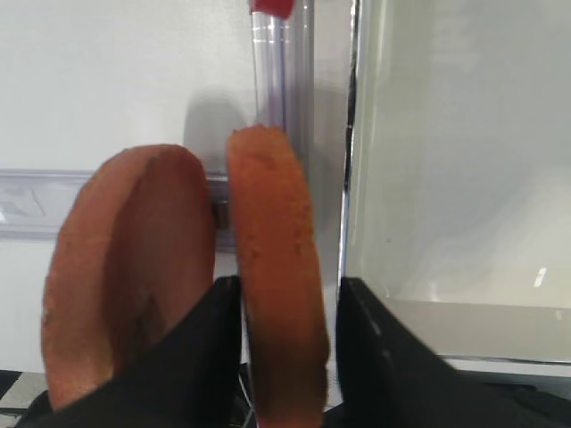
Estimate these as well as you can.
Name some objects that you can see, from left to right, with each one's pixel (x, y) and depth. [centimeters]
1. clear plastic strip: [35, 205]; 20.0 cm
2. brown hot dog bun: [134, 252]; 11.1 cm
3. brown hot dog bun: [271, 212]; 9.9 cm
4. clear plastic strip: [283, 50]; 15.9 cm
5. clear plastic bin: [459, 218]; 18.5 cm

